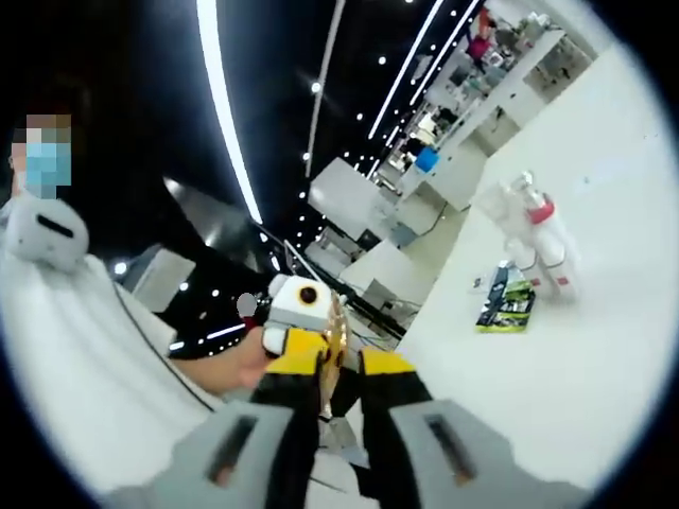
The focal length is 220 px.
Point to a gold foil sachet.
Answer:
(329, 355)

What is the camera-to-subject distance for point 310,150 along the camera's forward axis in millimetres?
3813

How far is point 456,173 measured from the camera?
2330mm

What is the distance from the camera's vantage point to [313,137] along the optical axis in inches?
139.22

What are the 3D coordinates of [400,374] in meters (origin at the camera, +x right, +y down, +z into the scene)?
(0.025, 0.052, 0.081)

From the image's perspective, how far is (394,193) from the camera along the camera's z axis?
3985 mm

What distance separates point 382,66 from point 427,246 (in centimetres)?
364.9

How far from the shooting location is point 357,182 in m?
4.70

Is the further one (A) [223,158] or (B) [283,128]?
(B) [283,128]

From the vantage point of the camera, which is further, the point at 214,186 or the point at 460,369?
the point at 214,186

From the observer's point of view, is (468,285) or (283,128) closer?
(468,285)

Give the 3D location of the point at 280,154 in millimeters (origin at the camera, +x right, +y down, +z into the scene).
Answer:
(-987, -1588, 3284)

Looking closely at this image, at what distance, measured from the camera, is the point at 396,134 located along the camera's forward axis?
4976 millimetres

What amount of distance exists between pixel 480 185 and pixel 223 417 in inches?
38.49

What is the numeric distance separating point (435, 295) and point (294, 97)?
3.06 meters

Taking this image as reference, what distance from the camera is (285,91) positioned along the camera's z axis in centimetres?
225.4

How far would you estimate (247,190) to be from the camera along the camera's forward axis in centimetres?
274.2

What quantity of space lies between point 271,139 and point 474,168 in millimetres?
2753
